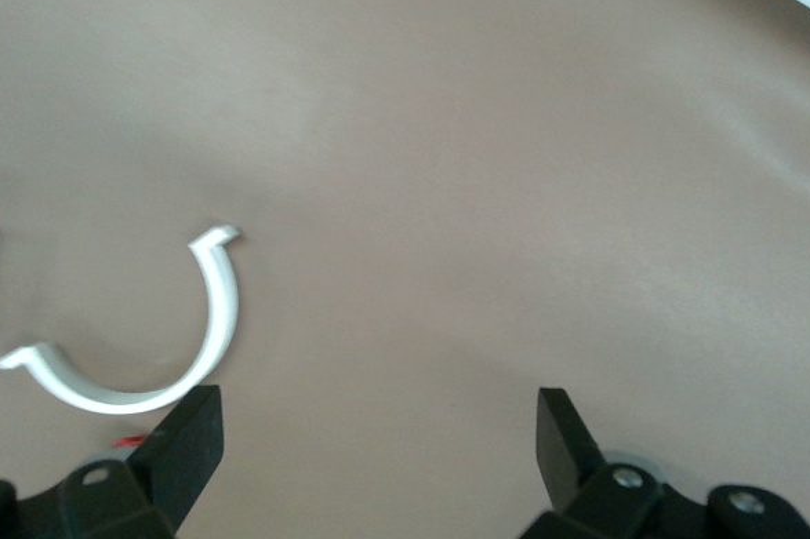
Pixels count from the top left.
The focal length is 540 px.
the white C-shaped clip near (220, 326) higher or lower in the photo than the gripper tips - Higher.
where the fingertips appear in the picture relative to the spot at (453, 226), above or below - Below.
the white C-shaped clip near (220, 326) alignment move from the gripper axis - Left 132 mm / down 40 mm.
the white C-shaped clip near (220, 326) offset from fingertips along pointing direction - 225 mm.
